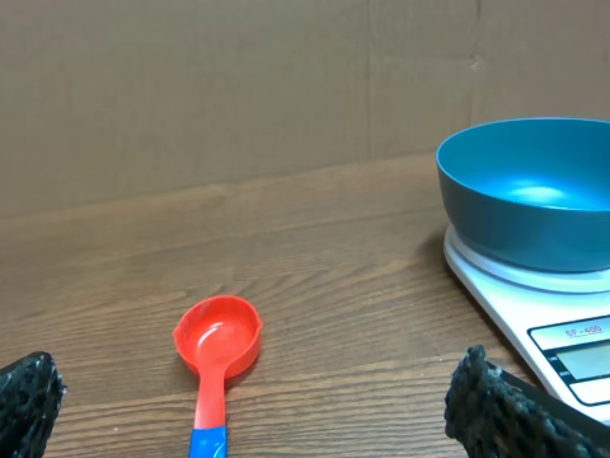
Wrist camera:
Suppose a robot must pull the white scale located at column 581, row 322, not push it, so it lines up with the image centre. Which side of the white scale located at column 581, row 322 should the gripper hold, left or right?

Left

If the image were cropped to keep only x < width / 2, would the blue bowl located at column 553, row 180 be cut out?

Yes

